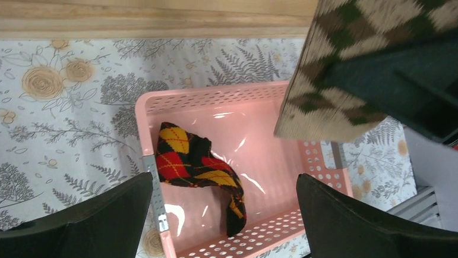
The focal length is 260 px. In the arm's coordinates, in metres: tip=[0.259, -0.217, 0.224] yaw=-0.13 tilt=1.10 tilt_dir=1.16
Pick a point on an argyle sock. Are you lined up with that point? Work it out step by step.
Argyle sock: pixel (189, 169)
Where the gripper would land, going straight down: (160, 180)
Offset right in the picture: about 0.040 m
Offset up in the picture: about 0.015 m
Picture right, in the arm's axes = (cos(yaw), sin(yaw)) = (cos(-0.13), sin(-0.13)) = (0.992, -0.130)
Picture up, in the arm's axes = (-sin(yaw), cos(yaw)) = (0.130, 0.992)
Move = offset right * picture right + offset up * picture up = 0.040 * (0.992, -0.130) + 0.015 * (0.130, 0.992) = (0.042, 0.010) m
Target = tip + move = (0.259, -0.217) + (0.042, 0.010) = (0.301, -0.207) m
Distance to move = sqrt(0.042^2 + 0.010^2) = 0.043 m
Lined up (within 0.02 m)? 0.043 >= 0.02, so no
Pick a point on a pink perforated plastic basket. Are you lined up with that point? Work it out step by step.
Pink perforated plastic basket: pixel (228, 114)
Where the gripper would land, going straight down: (160, 180)
Offset right in the picture: about 0.114 m
Offset up in the picture: about 0.105 m
Picture right, in the arm's axes = (cos(yaw), sin(yaw)) = (cos(-0.13), sin(-0.13)) = (0.992, -0.130)
Picture up, in the arm's axes = (-sin(yaw), cos(yaw)) = (0.130, 0.992)
Move = offset right * picture right + offset up * picture up = 0.114 * (0.992, -0.130) + 0.105 * (0.130, 0.992) = (0.127, 0.089) m
Target = tip + move = (0.259, -0.217) + (0.127, 0.089) = (0.386, -0.128) m
Distance to move = sqrt(0.127^2 + 0.089^2) = 0.155 m
Lined up (within 0.02 m)? 0.155 >= 0.02, so no
